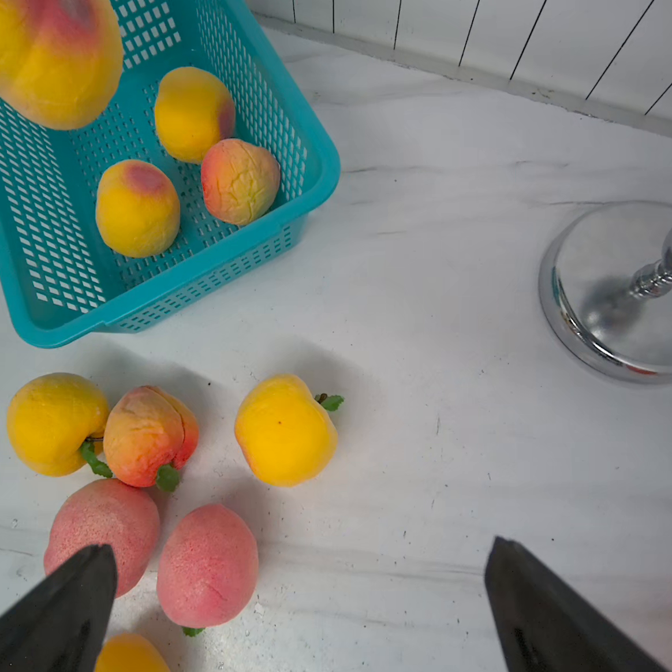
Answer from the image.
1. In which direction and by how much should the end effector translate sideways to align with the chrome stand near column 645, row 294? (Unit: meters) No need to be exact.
0.28 meters right
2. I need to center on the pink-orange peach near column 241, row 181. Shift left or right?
left
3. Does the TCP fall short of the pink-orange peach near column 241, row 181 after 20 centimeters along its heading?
yes
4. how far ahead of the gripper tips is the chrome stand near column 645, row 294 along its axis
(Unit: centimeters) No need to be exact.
about 24 centimeters
